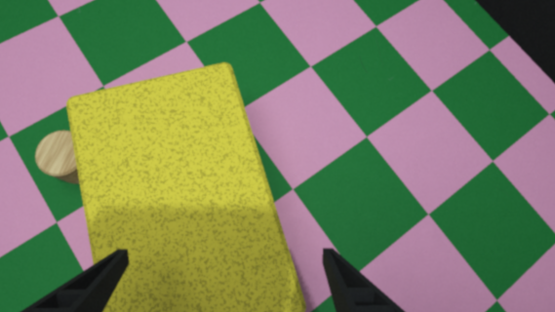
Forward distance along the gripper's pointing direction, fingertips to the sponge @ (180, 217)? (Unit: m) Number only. 0.027
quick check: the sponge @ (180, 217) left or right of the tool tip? left
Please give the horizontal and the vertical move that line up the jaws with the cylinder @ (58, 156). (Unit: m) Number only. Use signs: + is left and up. (+0.082, +0.019)
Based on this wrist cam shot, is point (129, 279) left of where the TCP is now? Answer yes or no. yes
